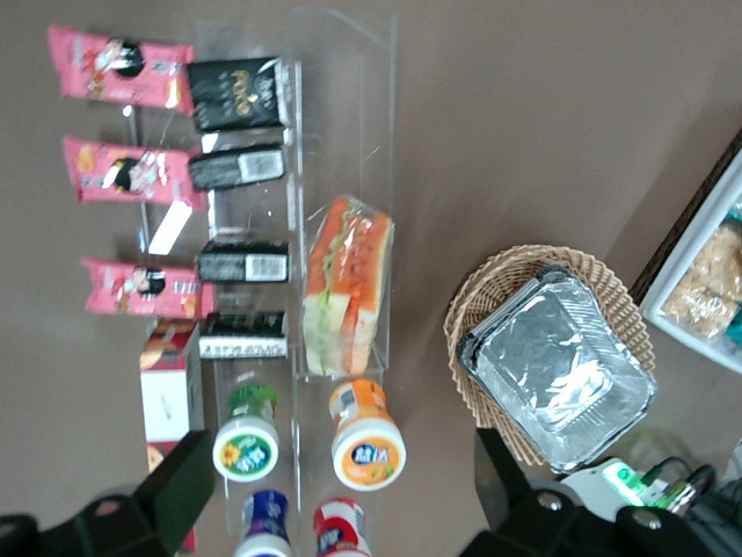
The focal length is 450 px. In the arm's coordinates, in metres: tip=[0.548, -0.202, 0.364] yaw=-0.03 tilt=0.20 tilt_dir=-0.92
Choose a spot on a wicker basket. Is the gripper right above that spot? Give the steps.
Wicker basket: pixel (506, 272)
Spot straight below the gripper: (334, 310)
Error right in the picture ≈ 0.206 m
Error up in the picture ≈ -0.047 m (as if seen from straight overhead; perspective puts the point's pixel above the landing spot)
Picture right, in the arm's axes = (cos(yaw), sin(yaw)) = (cos(-0.03), sin(-0.03)) = (1.000, -0.030)
Picture up, in the arm's axes = (-sin(yaw), cos(yaw)) = (0.030, 1.000)
Move = error right × picture right + error up × picture up = 0.206 × (1.000, -0.030) + (-0.047) × (0.030, 1.000) = (0.205, -0.053) m
New position = tip + move = (0.548, -0.202) + (0.205, -0.053) = (0.753, -0.255) m
Distance to move = √(0.205² + (-0.053)²) = 0.212 m
Lined up (within 0.02 m)? 0.212 ≥ 0.02, so no
